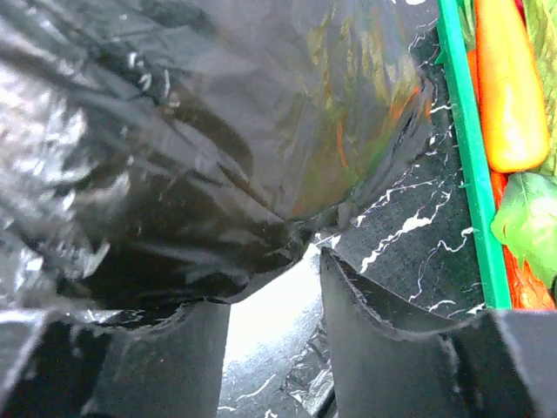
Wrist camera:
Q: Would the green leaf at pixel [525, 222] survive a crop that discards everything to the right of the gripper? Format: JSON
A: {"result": "no"}
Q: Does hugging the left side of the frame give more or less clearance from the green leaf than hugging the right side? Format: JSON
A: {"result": "more"}
